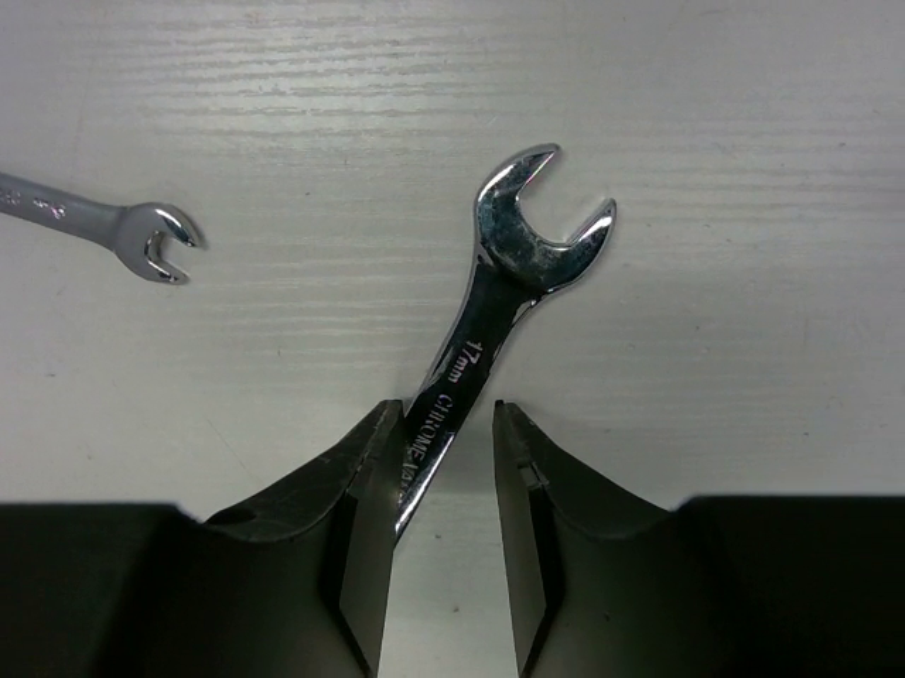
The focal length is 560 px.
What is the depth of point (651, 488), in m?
0.154
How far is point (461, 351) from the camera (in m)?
0.146
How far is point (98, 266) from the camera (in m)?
0.149
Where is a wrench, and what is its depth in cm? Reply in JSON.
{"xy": [519, 267], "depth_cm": 14.0}
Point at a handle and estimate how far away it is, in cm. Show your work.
Pixel: (30, 201)
Edges: (51, 228), (62, 191)
Apparent size = sqrt((62 - 51)**2 + (228 - 191)**2) = 39 px
True size ~ 1.0 cm
Distance from the camera = focal length * true size / apparent size = 560 * 1.0 / 39 = 14.4 cm
